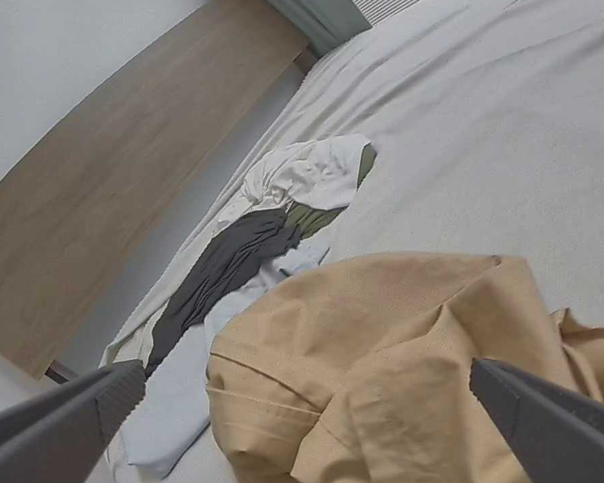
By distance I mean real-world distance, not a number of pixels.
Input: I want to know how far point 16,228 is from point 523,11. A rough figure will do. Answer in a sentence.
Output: The vector from point 16,228 to point 523,11 has a length of 120cm.
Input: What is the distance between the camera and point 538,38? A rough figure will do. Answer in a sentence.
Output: The z-distance from the camera to point 538,38 is 38cm.
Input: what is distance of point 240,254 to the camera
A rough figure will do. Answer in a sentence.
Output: Measured from the camera, point 240,254 is 54cm away.
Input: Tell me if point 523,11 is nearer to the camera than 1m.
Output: yes
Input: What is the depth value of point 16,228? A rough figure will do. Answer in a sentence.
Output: Seen from the camera, point 16,228 lies at a depth of 75cm.
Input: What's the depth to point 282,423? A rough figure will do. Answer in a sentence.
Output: The range from the camera to point 282,423 is 22cm.
